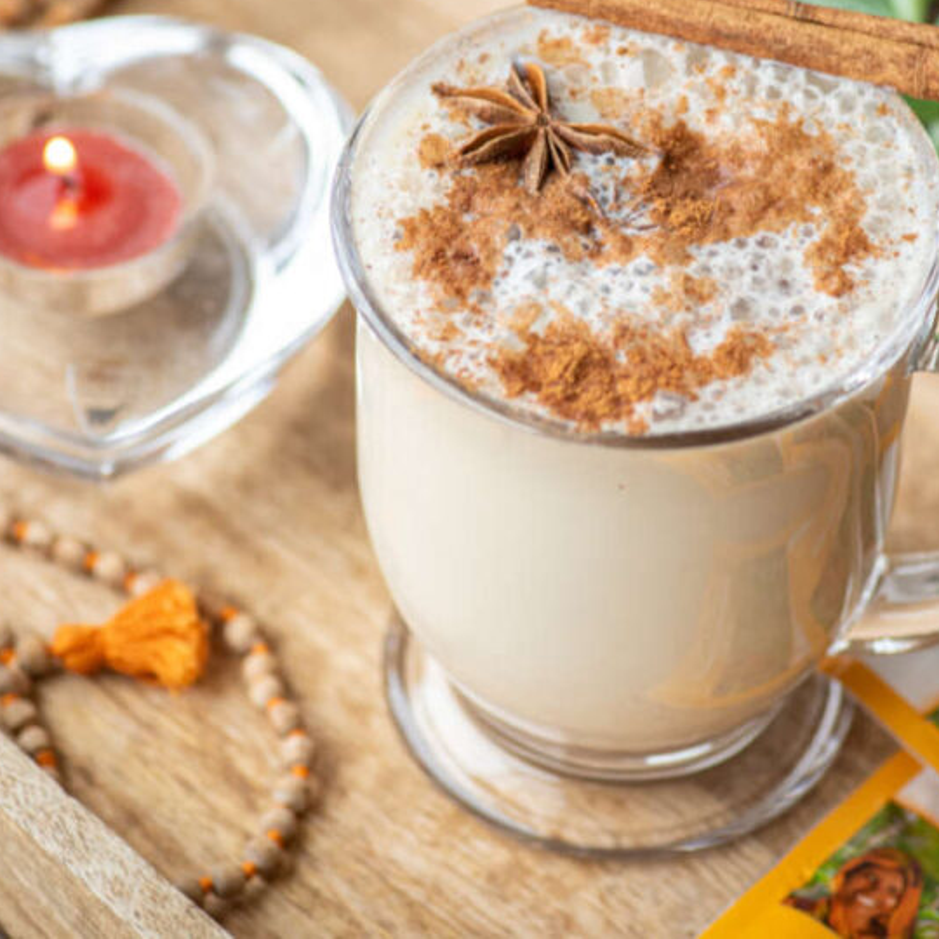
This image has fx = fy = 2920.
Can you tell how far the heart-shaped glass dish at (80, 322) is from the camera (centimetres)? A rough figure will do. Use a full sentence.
Measured from the camera, the heart-shaped glass dish at (80, 322) is 56 centimetres away.

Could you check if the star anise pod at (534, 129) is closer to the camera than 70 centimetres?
yes

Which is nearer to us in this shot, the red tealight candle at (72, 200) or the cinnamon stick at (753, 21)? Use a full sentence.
When the red tealight candle at (72, 200) and the cinnamon stick at (753, 21) are compared by distance to the camera, the closer is the cinnamon stick.

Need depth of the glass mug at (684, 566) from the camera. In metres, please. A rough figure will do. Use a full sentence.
The camera sees the glass mug at (684, 566) at a depth of 0.44 metres.

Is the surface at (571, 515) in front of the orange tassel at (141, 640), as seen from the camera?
yes

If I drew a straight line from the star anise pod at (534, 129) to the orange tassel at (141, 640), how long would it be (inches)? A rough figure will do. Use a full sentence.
Taking depth into account, the star anise pod at (534, 129) and the orange tassel at (141, 640) are 5 inches apart.

